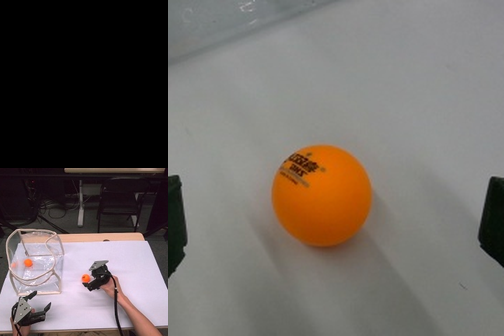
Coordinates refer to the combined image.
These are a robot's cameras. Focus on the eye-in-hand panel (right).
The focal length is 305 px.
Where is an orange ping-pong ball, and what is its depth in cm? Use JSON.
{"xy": [322, 194], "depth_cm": 10.3}
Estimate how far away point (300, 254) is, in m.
0.13
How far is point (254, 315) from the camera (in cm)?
11.8
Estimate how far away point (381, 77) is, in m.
0.18
